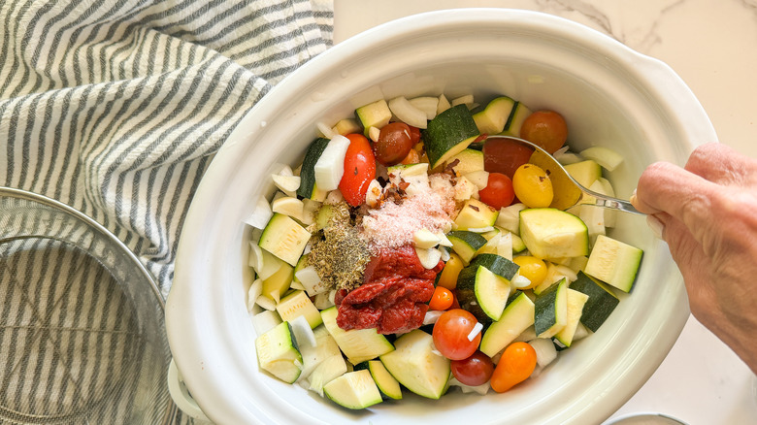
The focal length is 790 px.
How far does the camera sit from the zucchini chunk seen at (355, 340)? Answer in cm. About 43.4 centimeters.
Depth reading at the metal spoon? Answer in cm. About 44.6 centimeters.
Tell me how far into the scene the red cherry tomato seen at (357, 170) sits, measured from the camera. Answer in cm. About 43.1 centimeters.
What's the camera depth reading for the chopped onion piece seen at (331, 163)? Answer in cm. About 41.7 centimeters.
